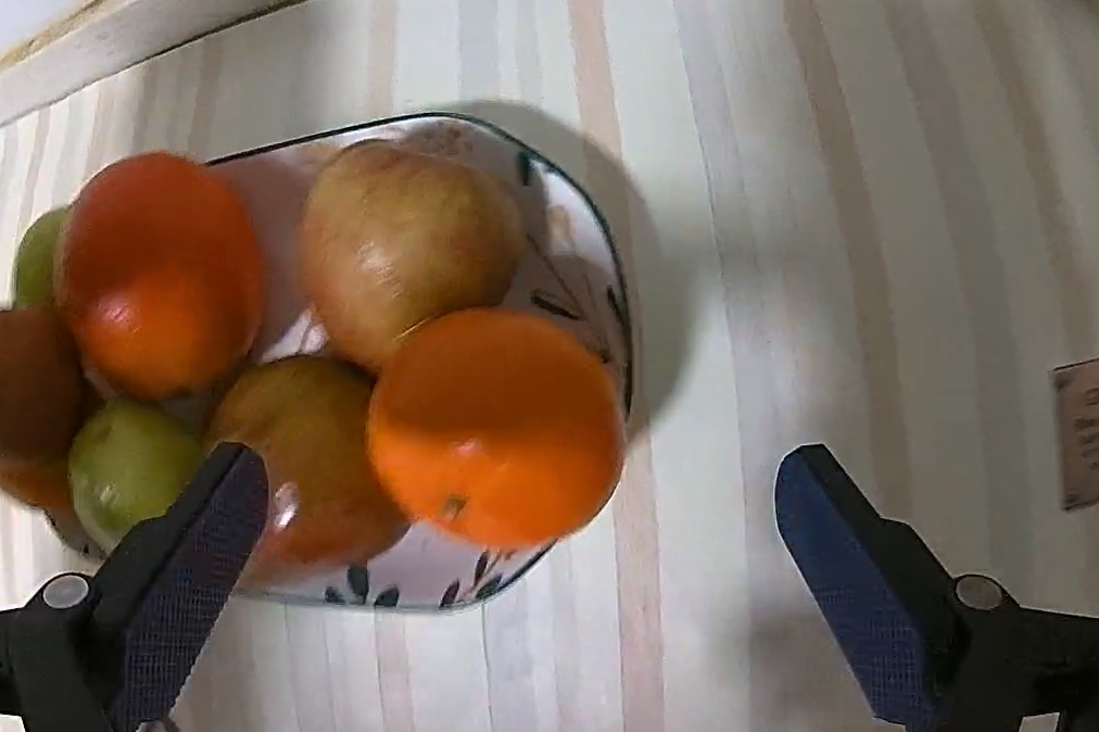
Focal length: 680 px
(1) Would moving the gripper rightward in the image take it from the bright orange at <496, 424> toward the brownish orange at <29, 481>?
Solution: no
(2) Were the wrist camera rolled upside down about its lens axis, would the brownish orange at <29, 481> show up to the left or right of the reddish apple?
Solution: right
